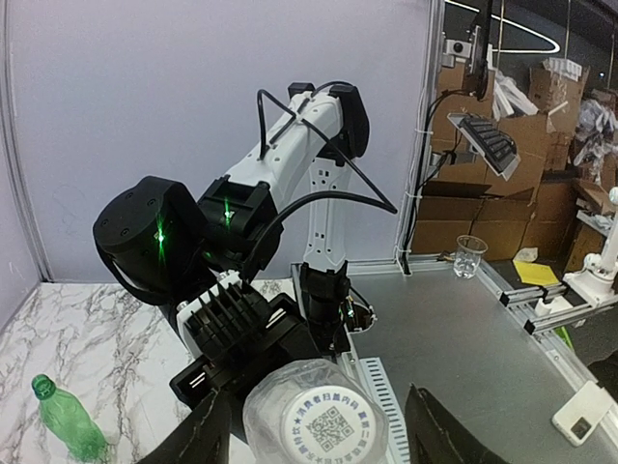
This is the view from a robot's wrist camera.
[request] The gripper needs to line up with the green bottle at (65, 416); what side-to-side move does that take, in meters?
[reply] 0.314 left
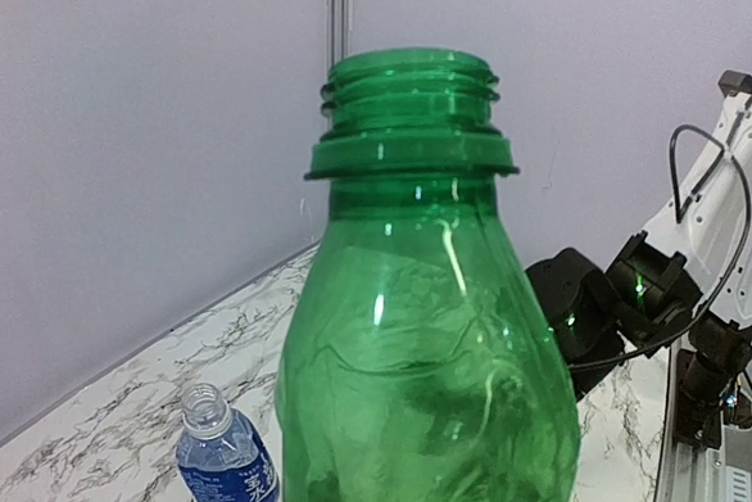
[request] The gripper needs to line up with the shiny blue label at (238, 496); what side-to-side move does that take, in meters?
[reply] 0.121 left
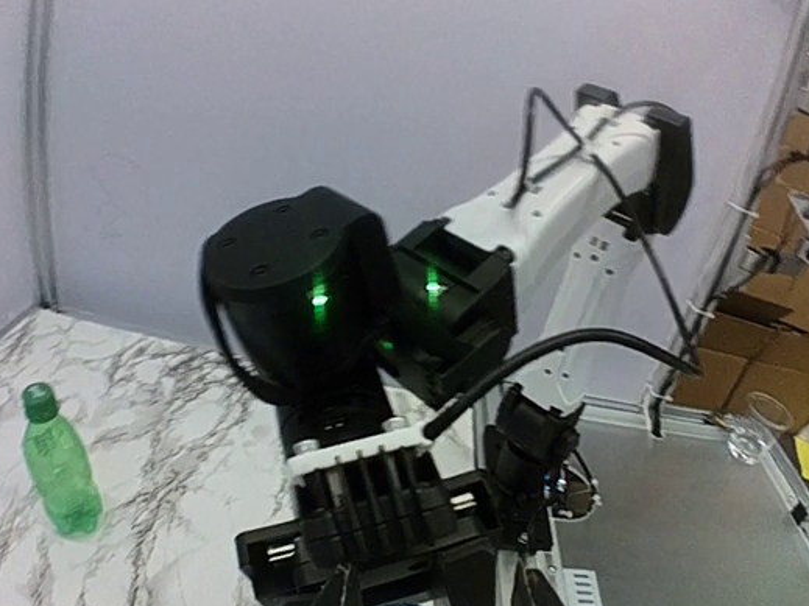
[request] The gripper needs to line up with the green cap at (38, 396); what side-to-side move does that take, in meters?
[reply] 0.316 left
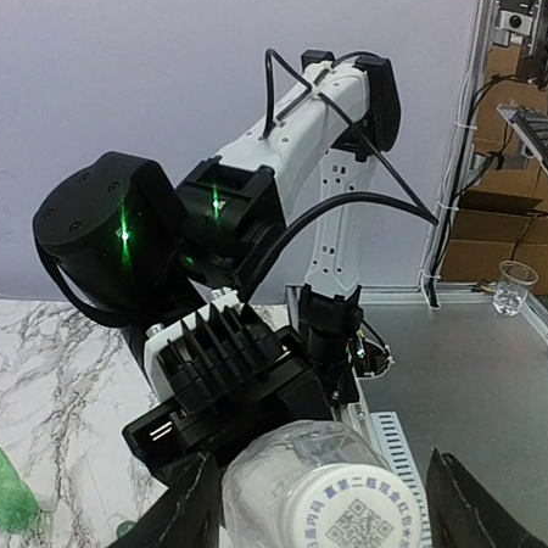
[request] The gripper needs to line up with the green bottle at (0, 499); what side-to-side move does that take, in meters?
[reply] 0.325 left
